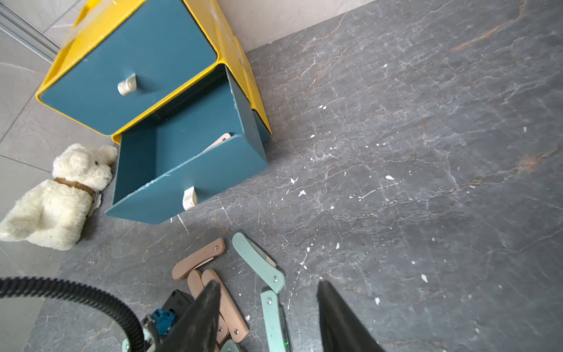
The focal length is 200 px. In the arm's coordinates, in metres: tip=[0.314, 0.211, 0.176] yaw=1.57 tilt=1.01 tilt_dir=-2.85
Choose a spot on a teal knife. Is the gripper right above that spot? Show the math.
Teal knife: pixel (253, 254)
Spot straight below the gripper: (330, 288)
Error right in the image ≈ -0.097 m
Error up in the image ≈ 0.038 m
Image right, in the arm's axes = (cos(yaw), sin(yaw)) = (cos(1.57), sin(1.57)) = (0.001, 1.000)
Image up, in the arm's axes = (-sin(yaw), cos(yaw)) = (-1.000, 0.001)
Move = error right * image right + error up * image up = -0.097 * (0.001, 1.000) + 0.038 * (-1.000, 0.001) = (-0.038, -0.097) m
Target = tip + move = (0.314, 0.211) + (-0.038, -0.097) = (0.276, 0.114) m
Length of the move = sqrt((-0.038)^2 + (-0.097)^2) = 0.104 m
Lined up (within 0.02 m)? 0.104 >= 0.02, so no
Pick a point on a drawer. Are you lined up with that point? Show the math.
Drawer: pixel (159, 47)
Spot straight below the gripper: (330, 288)
Error right in the image ≈ -0.106 m
Error up in the image ≈ 0.196 m
Image right, in the arm's axes = (cos(yaw), sin(yaw)) = (cos(1.57), sin(1.57)) = (0.001, 1.000)
Image up, in the arm's axes = (-sin(yaw), cos(yaw)) = (-1.000, 0.001)
Move = error right * image right + error up * image up = -0.106 * (0.001, 1.000) + 0.196 * (-1.000, 0.001) = (-0.196, -0.106) m
Target = tip + move = (0.314, 0.211) + (-0.196, -0.106) = (0.118, 0.105) m
Length of the move = sqrt((-0.196)^2 + (-0.106)^2) = 0.223 m
Lined up (within 0.02 m)? 0.223 >= 0.02, so no
